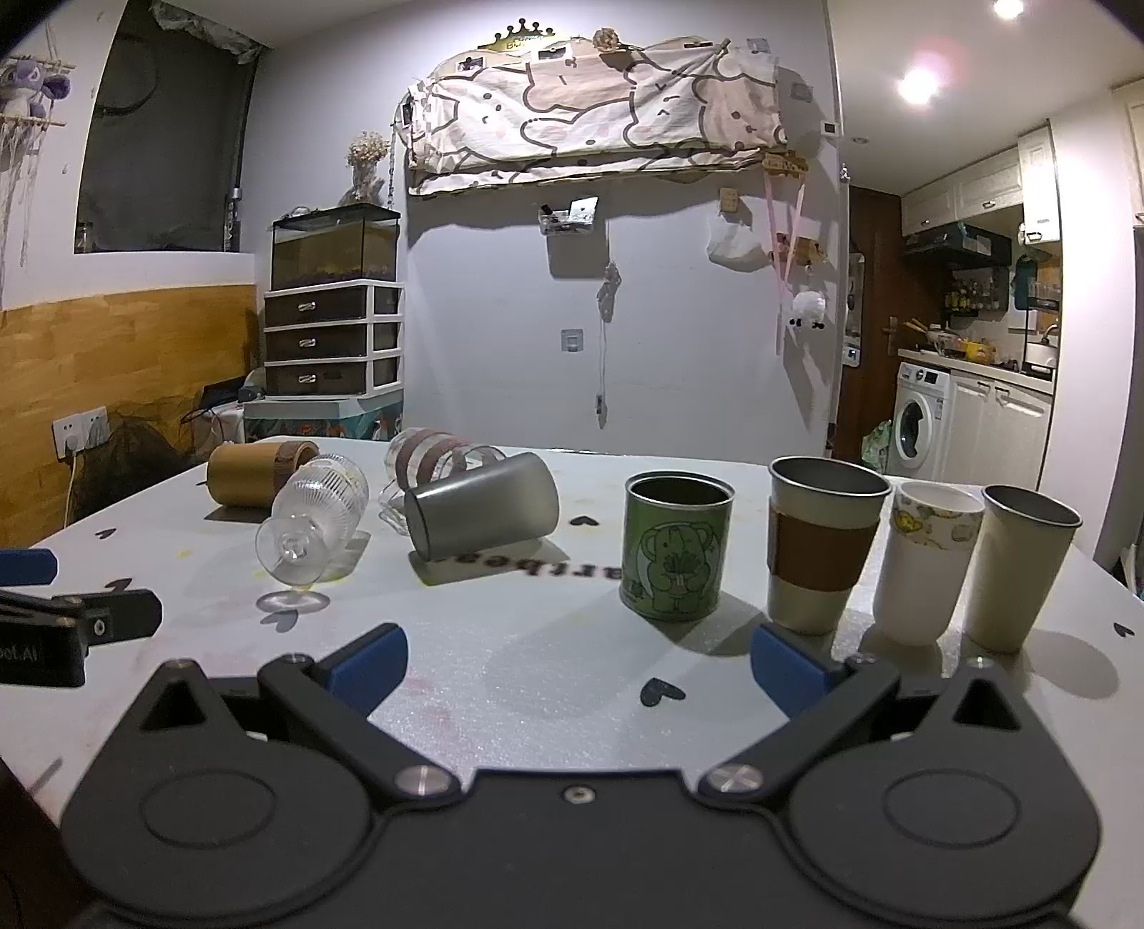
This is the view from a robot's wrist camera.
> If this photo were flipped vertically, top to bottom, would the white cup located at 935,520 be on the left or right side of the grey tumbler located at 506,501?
right
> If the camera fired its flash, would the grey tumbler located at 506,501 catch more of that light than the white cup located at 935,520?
no
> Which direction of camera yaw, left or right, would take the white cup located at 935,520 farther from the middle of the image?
left
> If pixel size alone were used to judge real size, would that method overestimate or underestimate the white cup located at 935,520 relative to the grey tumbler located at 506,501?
overestimate
